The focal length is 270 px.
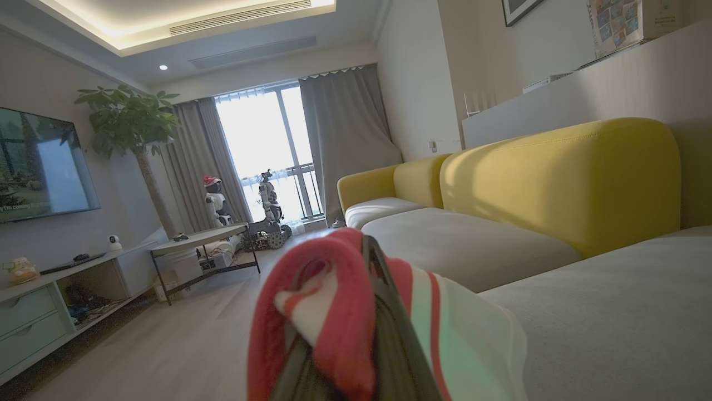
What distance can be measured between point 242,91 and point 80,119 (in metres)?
1.886

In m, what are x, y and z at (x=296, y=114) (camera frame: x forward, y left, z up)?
(3.987, 0.849, 1.231)

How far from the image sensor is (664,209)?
0.693 m

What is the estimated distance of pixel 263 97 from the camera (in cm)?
393.3

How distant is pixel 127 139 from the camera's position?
8.283ft

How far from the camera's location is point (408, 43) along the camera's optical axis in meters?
2.693

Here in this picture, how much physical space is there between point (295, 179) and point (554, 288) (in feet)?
12.053

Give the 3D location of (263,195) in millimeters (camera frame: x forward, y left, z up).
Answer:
(3428, 1136, 49)

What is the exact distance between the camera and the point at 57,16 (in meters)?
2.129

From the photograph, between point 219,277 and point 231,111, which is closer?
point 219,277

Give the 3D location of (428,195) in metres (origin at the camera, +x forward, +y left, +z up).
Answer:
(1.942, -0.512, 0.032)

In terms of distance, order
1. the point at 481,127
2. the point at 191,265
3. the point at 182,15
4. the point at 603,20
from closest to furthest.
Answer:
1. the point at 603,20
2. the point at 481,127
3. the point at 191,265
4. the point at 182,15

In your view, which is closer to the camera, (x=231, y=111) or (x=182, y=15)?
(x=182, y=15)

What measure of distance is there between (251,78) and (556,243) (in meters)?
3.967

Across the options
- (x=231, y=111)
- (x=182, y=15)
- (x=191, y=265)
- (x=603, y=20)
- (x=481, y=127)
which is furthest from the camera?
(x=231, y=111)

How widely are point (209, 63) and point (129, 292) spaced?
2.929 metres

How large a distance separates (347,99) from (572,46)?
2.746m

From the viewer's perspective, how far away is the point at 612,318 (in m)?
0.426

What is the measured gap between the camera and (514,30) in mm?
1697

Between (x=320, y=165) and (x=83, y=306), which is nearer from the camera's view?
(x=83, y=306)

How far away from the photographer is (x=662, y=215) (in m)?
0.696

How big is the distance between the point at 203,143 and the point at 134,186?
1.053 m

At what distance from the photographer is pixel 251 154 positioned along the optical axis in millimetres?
3845
